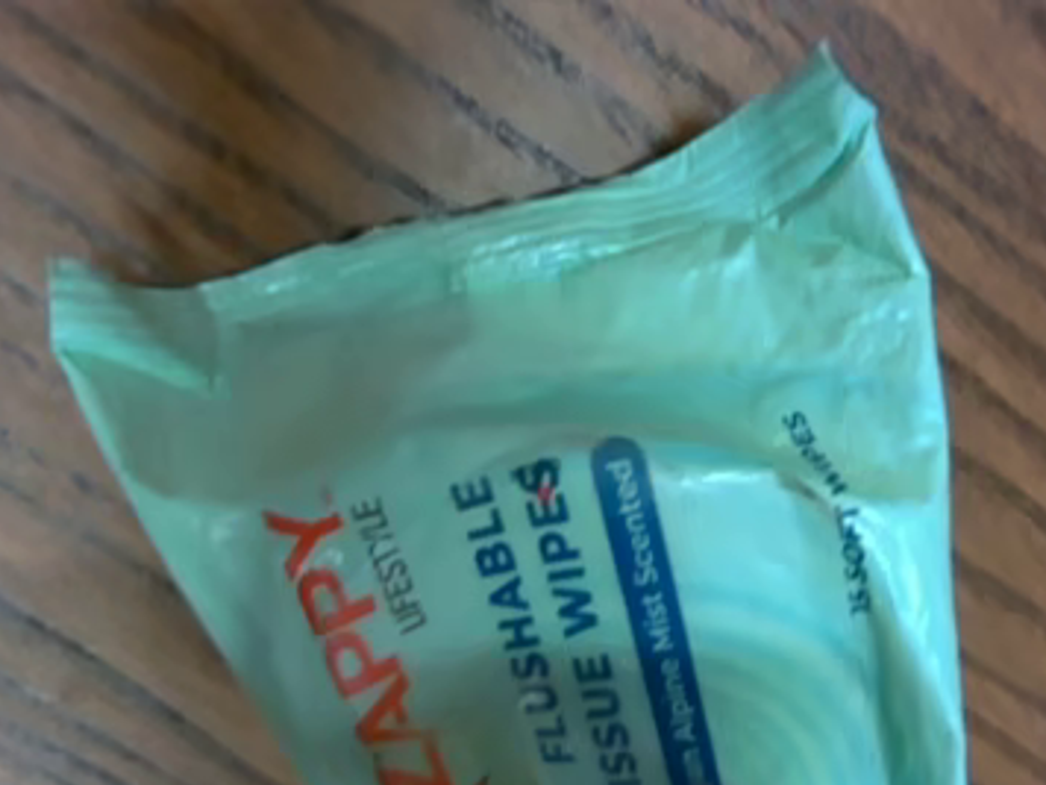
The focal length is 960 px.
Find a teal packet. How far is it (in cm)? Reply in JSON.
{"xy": [530, 442], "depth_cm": 9.5}
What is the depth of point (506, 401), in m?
0.098
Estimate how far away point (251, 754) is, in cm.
11.8
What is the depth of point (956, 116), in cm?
11.0
